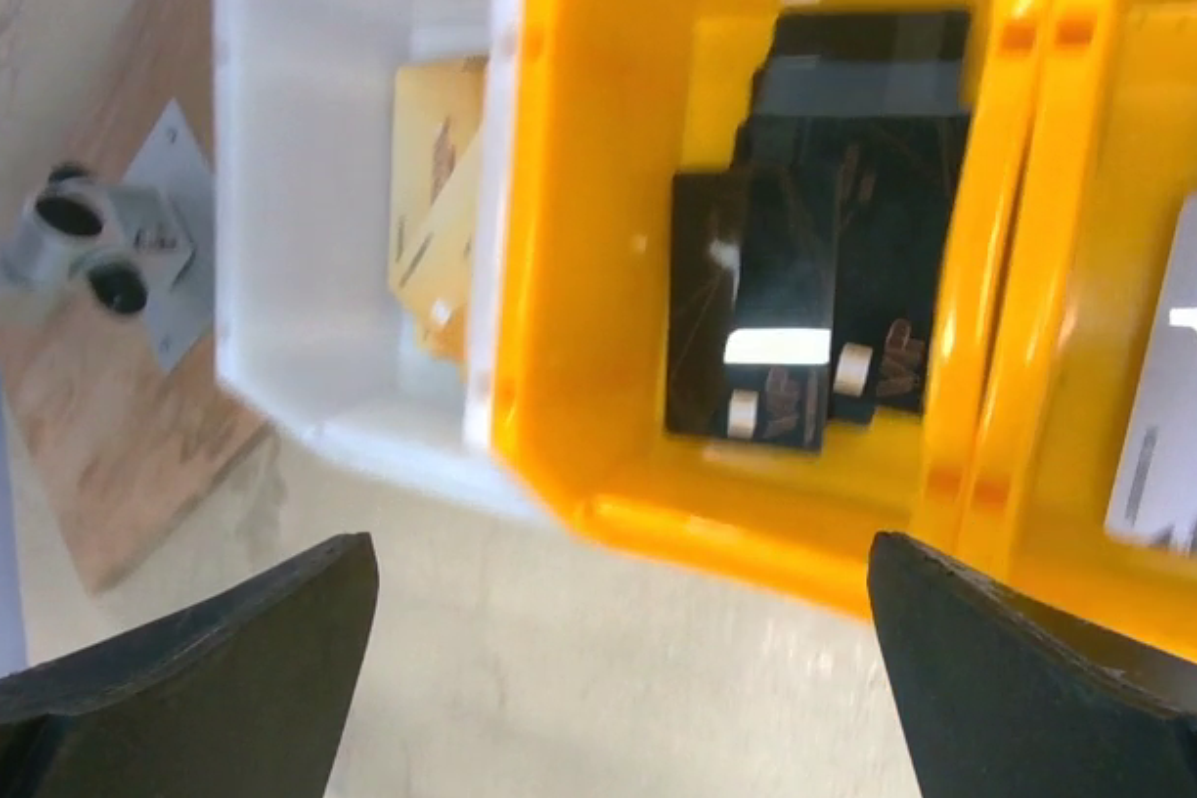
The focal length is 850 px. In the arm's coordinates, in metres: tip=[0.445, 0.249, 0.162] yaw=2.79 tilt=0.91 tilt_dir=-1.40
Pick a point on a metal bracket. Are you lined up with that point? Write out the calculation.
Metal bracket: pixel (106, 243)
Spot straight below the gripper: (850, 476)
Error right in the image: about -0.326 m
Error up in the image: about 0.088 m
Image right, in the arm's axes = (cos(yaw), sin(yaw)) = (cos(2.79), sin(2.79)) = (-0.939, 0.344)
Image up, in the arm's axes = (-sin(yaw), cos(yaw)) = (-0.344, -0.939)
Move = error right * image right + error up * image up = -0.326 * (-0.939, 0.344) + 0.088 * (-0.344, -0.939) = (0.276, -0.195) m
Target = tip + move = (0.445, 0.249) + (0.276, -0.195) = (0.721, 0.054) m
Length of the move = sqrt(0.276^2 + (-0.195)^2) = 0.338 m
Lined up (within 0.02 m)? 0.338 >= 0.02, so no
